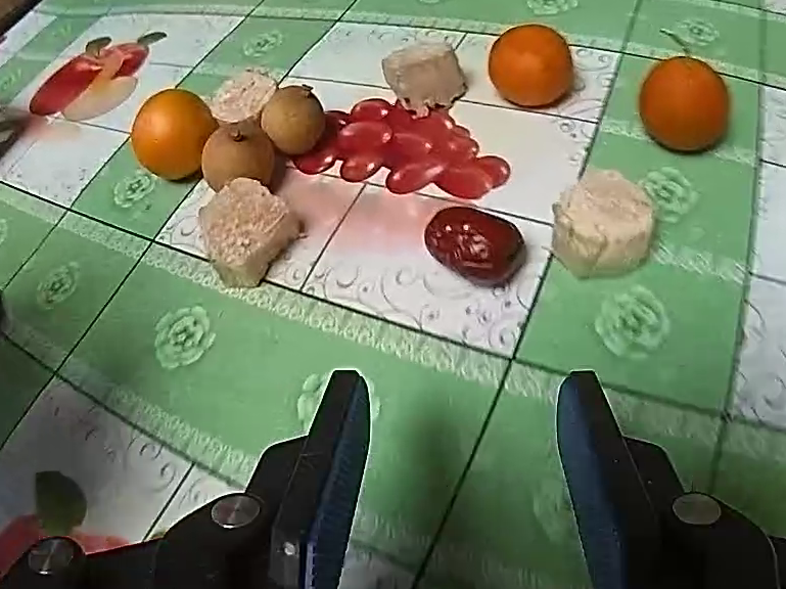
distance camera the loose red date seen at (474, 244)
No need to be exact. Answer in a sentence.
Looking through the camera, the loose red date seen at (474, 244) is about 0.17m away.

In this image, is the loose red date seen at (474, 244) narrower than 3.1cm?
Yes

